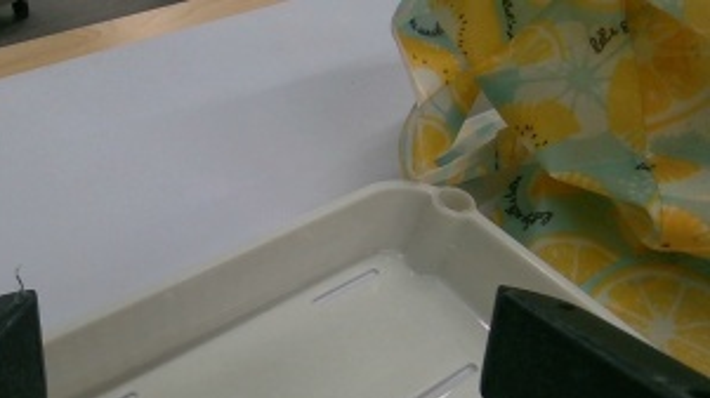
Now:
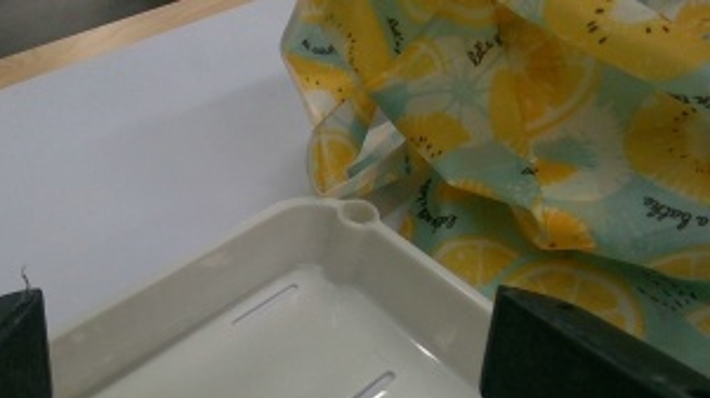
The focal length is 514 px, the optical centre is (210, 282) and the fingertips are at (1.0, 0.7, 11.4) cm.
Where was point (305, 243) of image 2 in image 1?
[391, 229]
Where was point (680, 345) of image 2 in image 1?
out of view
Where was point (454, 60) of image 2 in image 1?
[574, 45]
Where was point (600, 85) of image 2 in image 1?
out of view
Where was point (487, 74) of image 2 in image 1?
[609, 62]
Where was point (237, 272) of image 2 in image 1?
[314, 253]
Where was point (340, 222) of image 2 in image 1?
[435, 209]
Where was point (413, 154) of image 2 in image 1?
[511, 146]
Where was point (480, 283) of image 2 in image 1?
[575, 282]
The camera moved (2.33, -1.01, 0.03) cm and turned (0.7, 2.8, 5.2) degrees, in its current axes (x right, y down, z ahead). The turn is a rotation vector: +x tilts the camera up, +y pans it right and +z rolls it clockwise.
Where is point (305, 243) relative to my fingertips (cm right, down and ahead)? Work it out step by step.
Same point in image 1: (391, 229)
Lens distortion: small
With the camera's turn undone = (391, 229) rotated by (-0.7, -2.8, -5.2) degrees = (358, 221)
Disparity in x = 358 - 305 = 53 px
Pixels from centre = 358 - 210 = 148 px
Depth = (focal length * move right - pixels from centre * move ahead) / disparity = (514 * 2.33 - 148 * 0.03) / 53 = (1197.62 - 4.44) / 53 = 1193.18 / 53 = 22.5 cm
Right of the camera = (x - centre x) * depth / focal length = (305 - 210) * 22.5 / 514 = 4.2 cm
Down from the camera = (y - centre y) * depth / focal length = (243 - 282) * 22.5 / 514 = -1.7 cm
Offset = (right, down, depth) - fingertips = (4.2, -1.7, 22.5) - (1.0, 0.7, 11.4) = (3.2, -2.4, 11.1) cm
Between the fingers? no
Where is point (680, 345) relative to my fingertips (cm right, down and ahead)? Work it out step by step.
Same point in image 1: out of view, so can't triangulate
Depth: about 17.0 cm
Right of the camera: about 15.7 cm
Down from the camera: about 2.1 cm
Offset = (right, down, depth) - fingertips = (15.7, 2.1, 17.0) - (1.0, 0.7, 11.4) = (14.7, 1.4, 5.6) cm
Between the fingers? no
